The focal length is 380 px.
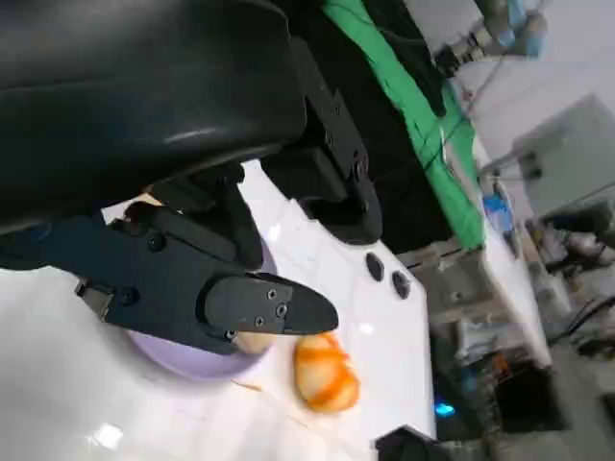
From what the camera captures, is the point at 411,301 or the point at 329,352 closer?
the point at 329,352

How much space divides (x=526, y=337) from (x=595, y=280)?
6.475 ft

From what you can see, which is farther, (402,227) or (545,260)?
(545,260)

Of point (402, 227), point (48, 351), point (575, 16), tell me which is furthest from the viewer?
point (575, 16)

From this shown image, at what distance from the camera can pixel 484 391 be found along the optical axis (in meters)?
1.156

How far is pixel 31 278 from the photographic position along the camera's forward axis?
283mm

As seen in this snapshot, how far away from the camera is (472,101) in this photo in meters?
1.765

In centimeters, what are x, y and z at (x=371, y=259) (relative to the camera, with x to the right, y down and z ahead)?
(10.7, 5.1, 69.0)

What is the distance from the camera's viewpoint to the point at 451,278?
2222 mm

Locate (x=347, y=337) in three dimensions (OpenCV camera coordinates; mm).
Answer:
(50, 151, 538)

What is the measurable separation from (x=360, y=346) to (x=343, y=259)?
0.142 metres

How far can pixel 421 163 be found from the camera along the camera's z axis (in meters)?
0.963

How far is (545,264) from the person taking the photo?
82.94 inches

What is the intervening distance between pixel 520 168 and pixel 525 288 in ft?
1.464

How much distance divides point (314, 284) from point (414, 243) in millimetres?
648

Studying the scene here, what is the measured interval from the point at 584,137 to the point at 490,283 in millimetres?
644

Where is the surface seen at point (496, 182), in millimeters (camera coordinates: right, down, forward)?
(739, -198, 1515)

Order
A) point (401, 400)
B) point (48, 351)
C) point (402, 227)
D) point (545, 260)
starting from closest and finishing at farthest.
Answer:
1. point (48, 351)
2. point (401, 400)
3. point (402, 227)
4. point (545, 260)

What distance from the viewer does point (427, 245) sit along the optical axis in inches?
43.25

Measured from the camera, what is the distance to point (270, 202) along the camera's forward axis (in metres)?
0.545

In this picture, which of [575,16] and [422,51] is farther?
[575,16]

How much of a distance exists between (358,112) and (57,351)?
2.681ft

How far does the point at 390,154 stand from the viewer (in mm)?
970
